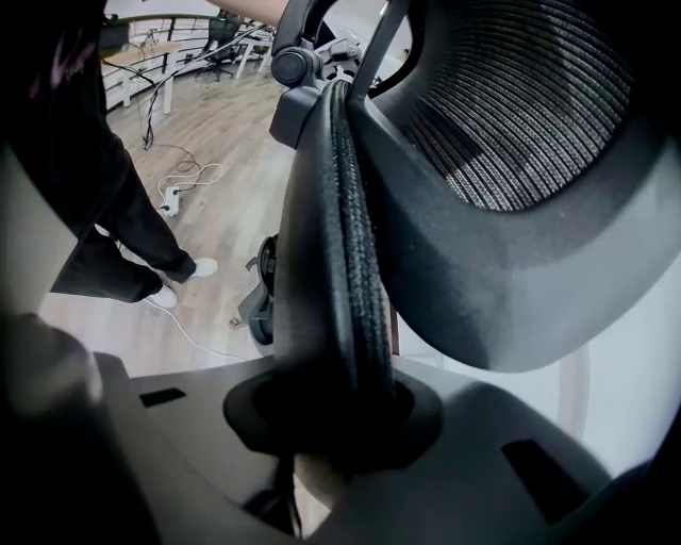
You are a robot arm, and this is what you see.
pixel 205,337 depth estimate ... 27.5 in
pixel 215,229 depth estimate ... 35.5 in
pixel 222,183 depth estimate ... 39.6 in
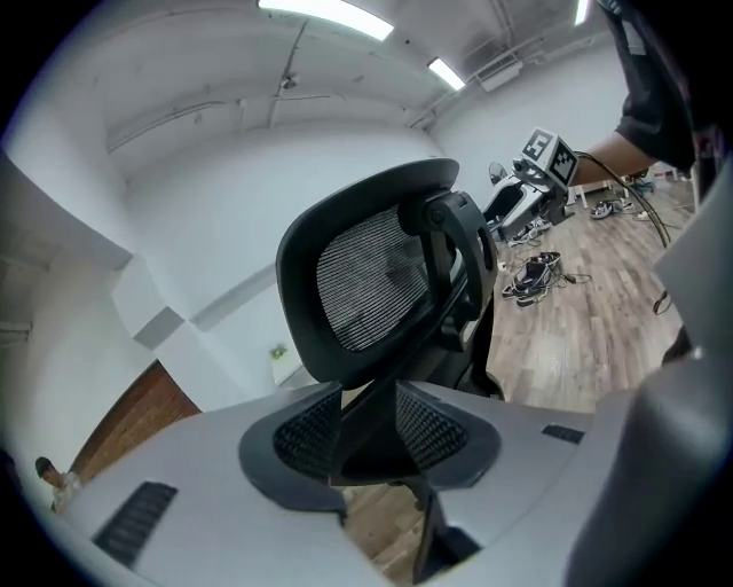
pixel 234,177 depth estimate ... 51.8 in
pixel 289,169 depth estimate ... 65.0 in
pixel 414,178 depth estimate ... 5.4 in
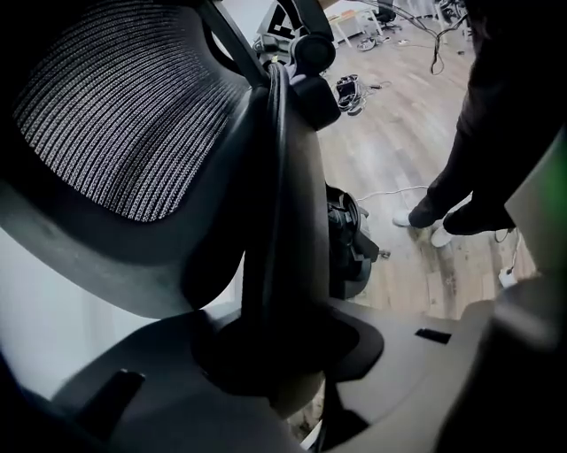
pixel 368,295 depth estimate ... 31.6 in
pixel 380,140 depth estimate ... 37.0 in
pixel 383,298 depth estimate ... 28.8 in
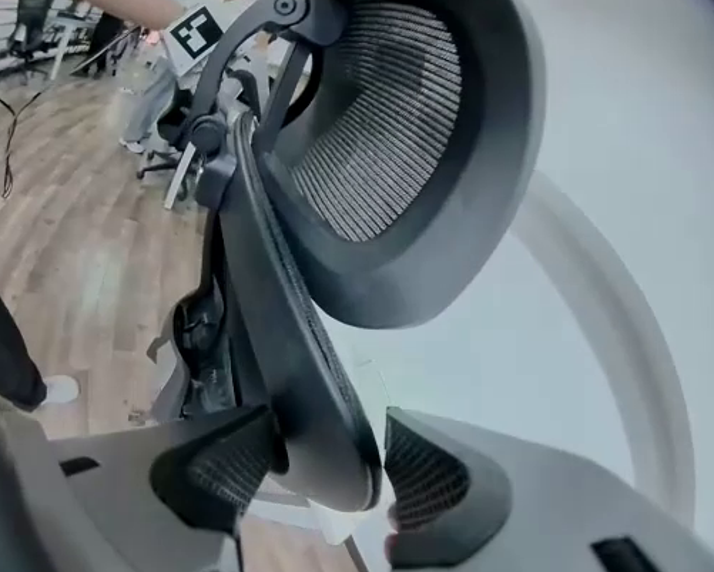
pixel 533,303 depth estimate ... 25.8 in
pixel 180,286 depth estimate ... 38.9 in
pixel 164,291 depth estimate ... 35.9 in
